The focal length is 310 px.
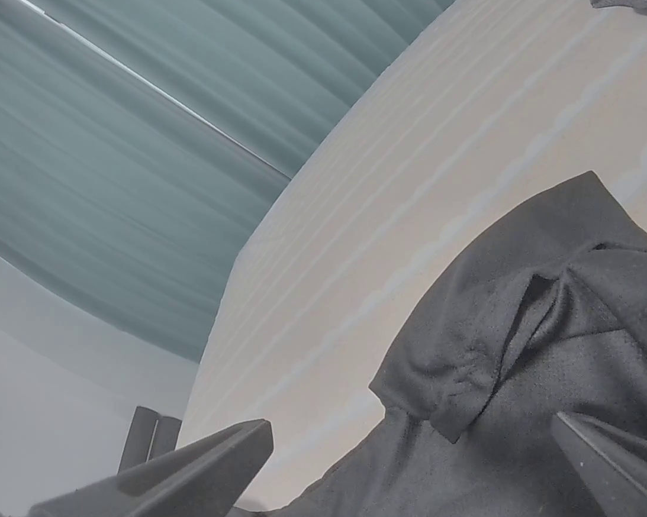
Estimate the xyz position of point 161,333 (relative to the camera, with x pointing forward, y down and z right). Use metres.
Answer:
(2.107, 0.510, -1.171)

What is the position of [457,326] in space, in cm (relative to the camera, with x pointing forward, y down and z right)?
(11.4, 2.8, 5.4)

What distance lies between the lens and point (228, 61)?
1.145m

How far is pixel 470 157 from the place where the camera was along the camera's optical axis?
223 millimetres

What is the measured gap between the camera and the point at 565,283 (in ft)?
0.249

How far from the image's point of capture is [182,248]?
5.507 feet

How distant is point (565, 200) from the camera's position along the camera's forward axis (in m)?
0.102

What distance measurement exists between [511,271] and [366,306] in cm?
15.1

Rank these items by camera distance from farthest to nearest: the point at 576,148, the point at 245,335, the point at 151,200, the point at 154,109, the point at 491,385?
the point at 151,200, the point at 154,109, the point at 245,335, the point at 576,148, the point at 491,385

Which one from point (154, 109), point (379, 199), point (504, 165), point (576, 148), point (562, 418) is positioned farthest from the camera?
point (154, 109)

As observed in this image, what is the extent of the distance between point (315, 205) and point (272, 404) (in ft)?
1.224

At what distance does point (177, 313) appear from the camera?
1984mm

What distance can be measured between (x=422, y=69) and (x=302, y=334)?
52.0 cm

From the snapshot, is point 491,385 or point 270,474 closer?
point 491,385

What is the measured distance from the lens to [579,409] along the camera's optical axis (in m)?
0.072

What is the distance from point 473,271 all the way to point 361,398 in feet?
0.400

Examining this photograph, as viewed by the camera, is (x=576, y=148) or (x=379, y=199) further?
(x=379, y=199)

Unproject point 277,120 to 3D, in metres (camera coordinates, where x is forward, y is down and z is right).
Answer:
(1.288, -0.586, -0.214)

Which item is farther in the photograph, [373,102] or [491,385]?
[373,102]

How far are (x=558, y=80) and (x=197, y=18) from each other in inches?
54.59

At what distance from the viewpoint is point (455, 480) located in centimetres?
10.2

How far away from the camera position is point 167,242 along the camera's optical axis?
1.657m

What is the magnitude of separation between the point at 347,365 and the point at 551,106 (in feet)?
0.813
